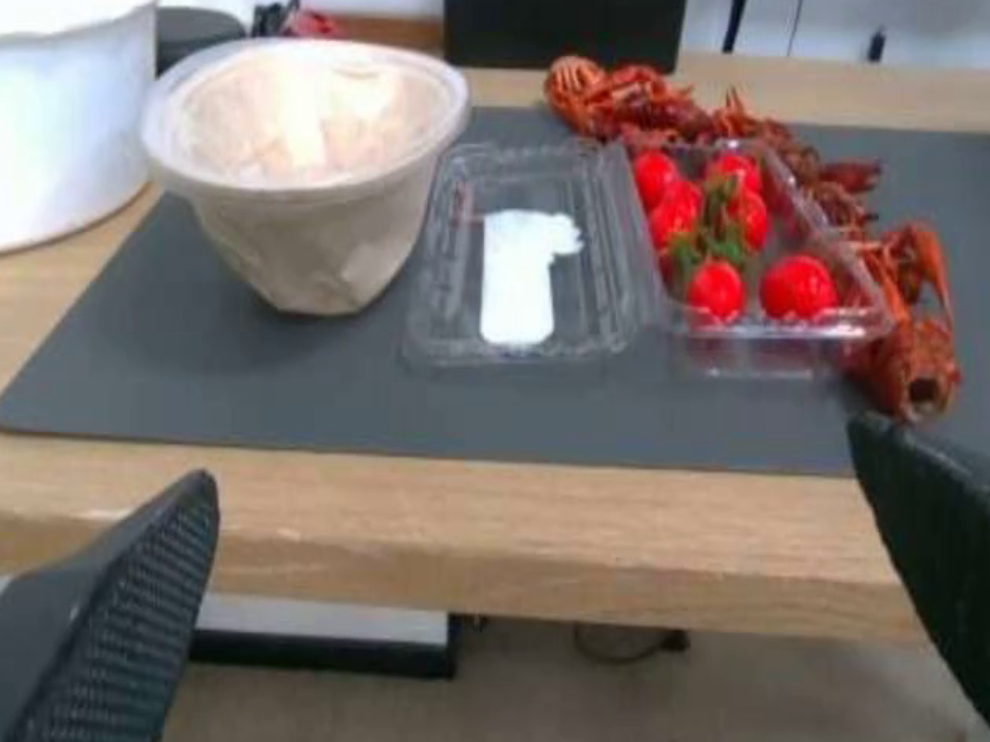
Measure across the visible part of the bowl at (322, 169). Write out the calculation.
Real span ~ 13.0 cm
Endpoints: (149, 96), (423, 212)
Span in the image = sqrt((423 - 149)**2 + (212 - 96)**2) = 298 px
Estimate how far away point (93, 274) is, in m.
0.388
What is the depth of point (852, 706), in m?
1.198
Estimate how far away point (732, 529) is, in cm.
26.3
